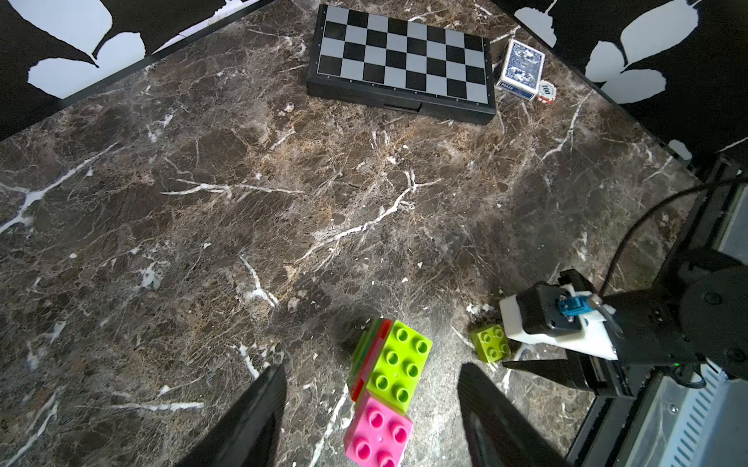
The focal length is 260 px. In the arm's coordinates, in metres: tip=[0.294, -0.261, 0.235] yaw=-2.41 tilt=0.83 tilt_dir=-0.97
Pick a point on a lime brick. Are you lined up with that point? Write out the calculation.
Lime brick: at (406, 349)
Going straight down, the gripper lands at: (341, 343)
Error right in the image: about 0.042 m
Error up in the image: about 0.002 m
Image right, in the arm's axes = (cos(yaw), sin(yaw)) = (cos(-2.41), sin(-2.41)) = (-0.744, -0.668)
Image up, in the arm's axes = (-sin(yaw), cos(yaw)) = (0.668, -0.744)
Move = error right * image right + error up * image up = 0.042 * (-0.744, -0.668) + 0.002 * (0.668, -0.744) = (-0.030, -0.030) m
Target = tip + move = (0.294, -0.261) + (-0.030, -0.030) = (0.264, -0.291) m
Length of the move = sqrt((-0.030)^2 + (-0.030)^2) = 0.042 m
Lined up (within 0.02 m)? 0.042 >= 0.02, so no
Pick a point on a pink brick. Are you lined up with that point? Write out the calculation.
Pink brick: at (378, 435)
Going straight down, the gripper lands at: (341, 343)
Error right in the image: about 0.017 m
Error up in the image: about -0.041 m
Image right, in the arm's axes = (cos(yaw), sin(yaw)) = (cos(-2.41), sin(-2.41)) = (-0.744, -0.668)
Image up, in the arm's axes = (-sin(yaw), cos(yaw)) = (0.668, -0.744)
Move = error right * image right + error up * image up = 0.017 * (-0.744, -0.668) + (-0.041) * (0.668, -0.744) = (-0.040, 0.019) m
Target = tip + move = (0.294, -0.261) + (-0.040, 0.019) = (0.254, -0.242) m
Length of the move = sqrt((-0.040)^2 + 0.019^2) = 0.044 m
Lined up (within 0.02 m)? 0.044 >= 0.02, so no
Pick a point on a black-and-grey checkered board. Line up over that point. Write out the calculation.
Black-and-grey checkered board: at (393, 52)
Going straight down, the gripper lands at: (341, 343)
Error right in the image: about 0.065 m
Error up in the image: about 0.385 m
Image right, in the arm's axes = (cos(yaw), sin(yaw)) = (cos(-2.41), sin(-2.41)) = (-0.744, -0.668)
Image up, in the arm's axes = (-sin(yaw), cos(yaw)) = (0.668, -0.744)
Move = error right * image right + error up * image up = 0.065 * (-0.744, -0.668) + 0.385 * (0.668, -0.744) = (0.209, -0.330) m
Target = tip + move = (0.294, -0.261) + (0.209, -0.330) = (0.503, -0.591) m
Length of the move = sqrt(0.209^2 + (-0.330)^2) = 0.391 m
Lined up before moving (within 0.02 m)? 0.391 >= 0.02, so no
